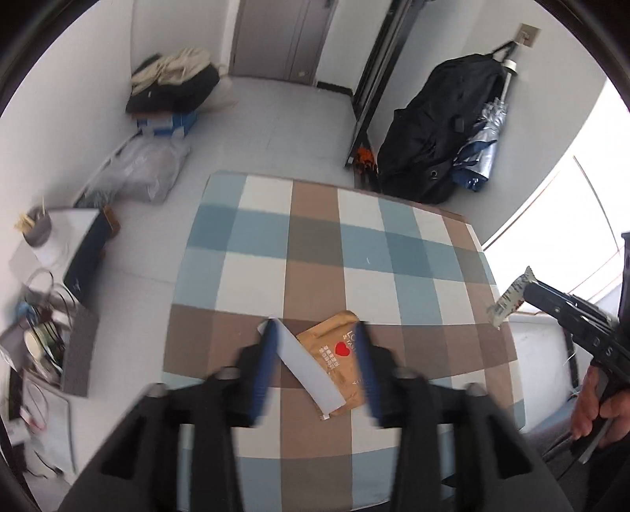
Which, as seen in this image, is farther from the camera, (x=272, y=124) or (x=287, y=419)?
(x=272, y=124)

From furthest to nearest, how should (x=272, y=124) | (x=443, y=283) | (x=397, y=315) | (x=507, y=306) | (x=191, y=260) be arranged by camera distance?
1. (x=272, y=124)
2. (x=443, y=283)
3. (x=397, y=315)
4. (x=191, y=260)
5. (x=507, y=306)

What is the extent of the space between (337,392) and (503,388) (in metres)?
0.250

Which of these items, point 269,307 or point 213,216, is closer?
point 269,307

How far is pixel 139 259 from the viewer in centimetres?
63.4

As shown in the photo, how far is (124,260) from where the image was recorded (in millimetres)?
615

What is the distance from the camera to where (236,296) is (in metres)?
0.219

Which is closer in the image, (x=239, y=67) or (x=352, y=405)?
(x=352, y=405)

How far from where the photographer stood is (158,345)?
531 mm

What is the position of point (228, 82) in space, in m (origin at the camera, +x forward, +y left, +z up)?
(1.105, 0.526, 1.150)

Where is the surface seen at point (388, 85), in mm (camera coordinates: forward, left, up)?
(946, -382, 939)

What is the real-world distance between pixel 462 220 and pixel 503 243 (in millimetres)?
157

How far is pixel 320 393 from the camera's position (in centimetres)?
18.0

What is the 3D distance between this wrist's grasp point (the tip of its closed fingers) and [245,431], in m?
0.115

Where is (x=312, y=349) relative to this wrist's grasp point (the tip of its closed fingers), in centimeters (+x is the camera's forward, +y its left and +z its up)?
(7.6, 0.1, -3.6)

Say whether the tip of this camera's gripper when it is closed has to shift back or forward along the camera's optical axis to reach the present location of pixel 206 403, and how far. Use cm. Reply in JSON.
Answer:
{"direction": "back", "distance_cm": 7.2}

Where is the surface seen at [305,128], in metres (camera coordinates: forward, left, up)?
(1.293, 0.053, 0.846)

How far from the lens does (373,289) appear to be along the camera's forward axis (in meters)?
0.261

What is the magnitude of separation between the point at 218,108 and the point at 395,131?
1.218m

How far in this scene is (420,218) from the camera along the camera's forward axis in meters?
0.347

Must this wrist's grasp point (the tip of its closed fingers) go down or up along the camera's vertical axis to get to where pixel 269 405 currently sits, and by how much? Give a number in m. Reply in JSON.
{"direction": "down", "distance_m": 0.078}

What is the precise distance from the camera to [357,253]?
0.923ft

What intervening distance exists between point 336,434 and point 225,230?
0.231m

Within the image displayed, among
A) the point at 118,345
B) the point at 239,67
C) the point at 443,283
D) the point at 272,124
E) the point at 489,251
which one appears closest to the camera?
the point at 443,283

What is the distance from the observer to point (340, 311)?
238 mm

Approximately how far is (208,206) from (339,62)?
2349 millimetres

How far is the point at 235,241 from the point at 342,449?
0.230 m
